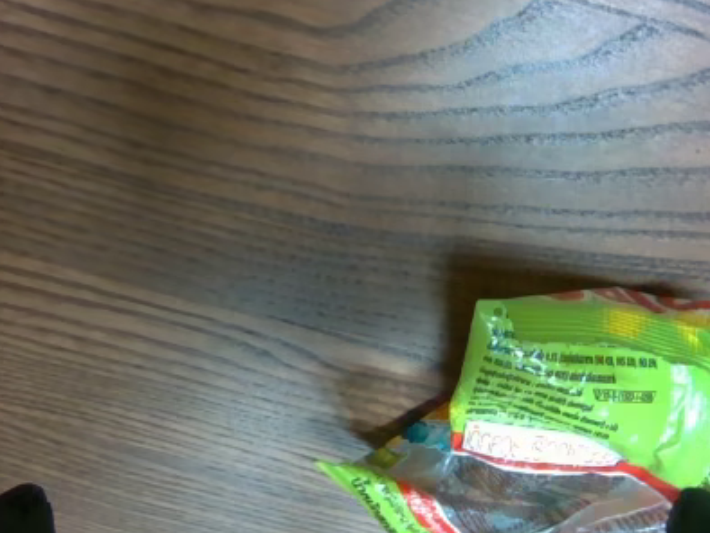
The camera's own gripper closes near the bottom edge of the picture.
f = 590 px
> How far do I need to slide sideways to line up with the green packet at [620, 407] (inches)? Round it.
3 inches to the right
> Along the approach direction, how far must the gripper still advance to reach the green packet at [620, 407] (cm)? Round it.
6 centimeters
